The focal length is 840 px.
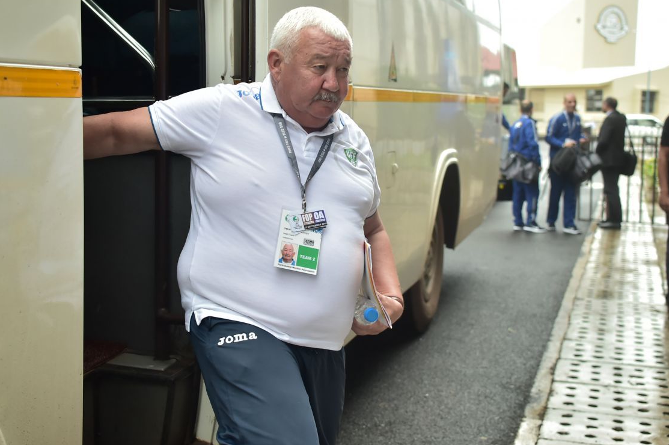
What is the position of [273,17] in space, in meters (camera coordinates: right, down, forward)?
(-0.23, -0.78, 3.18)

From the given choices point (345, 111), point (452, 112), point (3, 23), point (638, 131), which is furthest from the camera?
point (638, 131)

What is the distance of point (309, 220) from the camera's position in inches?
100

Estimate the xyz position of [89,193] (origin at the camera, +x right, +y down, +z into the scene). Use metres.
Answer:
(-0.93, -0.11, 3.21)

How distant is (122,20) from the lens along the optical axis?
3492 millimetres

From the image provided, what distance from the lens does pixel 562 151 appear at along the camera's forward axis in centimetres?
1171

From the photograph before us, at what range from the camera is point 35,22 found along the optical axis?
2071 millimetres

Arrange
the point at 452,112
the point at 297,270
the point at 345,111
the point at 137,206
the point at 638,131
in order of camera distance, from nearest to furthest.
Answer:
the point at 297,270 → the point at 137,206 → the point at 345,111 → the point at 452,112 → the point at 638,131

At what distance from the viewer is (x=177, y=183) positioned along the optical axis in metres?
3.08

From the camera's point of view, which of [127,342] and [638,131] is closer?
[127,342]

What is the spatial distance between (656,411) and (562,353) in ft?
3.98

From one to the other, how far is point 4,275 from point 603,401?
3.89 meters

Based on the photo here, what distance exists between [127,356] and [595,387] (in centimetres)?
318

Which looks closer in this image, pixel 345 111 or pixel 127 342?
pixel 127 342

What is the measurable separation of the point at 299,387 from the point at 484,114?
214 inches

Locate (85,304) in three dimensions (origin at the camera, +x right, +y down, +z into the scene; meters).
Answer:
(-0.97, 0.32, 3.29)

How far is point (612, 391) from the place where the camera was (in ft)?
16.8

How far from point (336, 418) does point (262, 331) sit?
49 centimetres

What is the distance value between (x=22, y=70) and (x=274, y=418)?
1.17 meters

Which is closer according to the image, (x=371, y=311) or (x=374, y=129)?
(x=371, y=311)

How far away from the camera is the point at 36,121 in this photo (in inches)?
82.9

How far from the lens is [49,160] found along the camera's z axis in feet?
7.08

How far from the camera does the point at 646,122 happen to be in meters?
46.4
